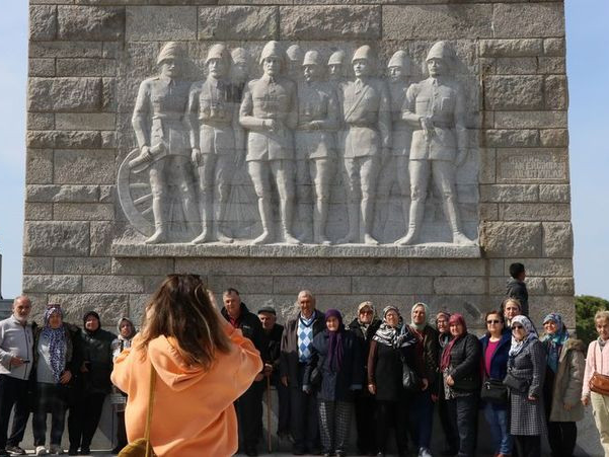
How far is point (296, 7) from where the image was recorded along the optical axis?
11.1 m

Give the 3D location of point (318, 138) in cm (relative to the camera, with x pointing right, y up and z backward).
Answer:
(15, 95, -1094)

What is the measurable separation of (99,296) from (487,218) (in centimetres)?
412

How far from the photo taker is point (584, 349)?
9419 millimetres

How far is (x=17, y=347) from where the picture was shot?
9542 mm

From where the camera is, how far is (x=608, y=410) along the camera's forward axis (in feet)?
29.3

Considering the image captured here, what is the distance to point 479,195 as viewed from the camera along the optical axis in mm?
10878

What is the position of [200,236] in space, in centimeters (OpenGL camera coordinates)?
(-109, -8, -1086)

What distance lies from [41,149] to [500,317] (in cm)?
512

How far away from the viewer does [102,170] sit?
434 inches

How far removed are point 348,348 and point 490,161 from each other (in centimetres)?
273

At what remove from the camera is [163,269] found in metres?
10.9

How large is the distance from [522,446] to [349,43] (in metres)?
4.56

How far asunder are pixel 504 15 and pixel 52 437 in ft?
20.5

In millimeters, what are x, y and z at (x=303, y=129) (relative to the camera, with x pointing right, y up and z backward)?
(-11, 1045, -10978)

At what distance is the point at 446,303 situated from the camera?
35.3 ft

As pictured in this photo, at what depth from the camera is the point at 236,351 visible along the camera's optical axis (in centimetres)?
404

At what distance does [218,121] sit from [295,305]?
2099mm
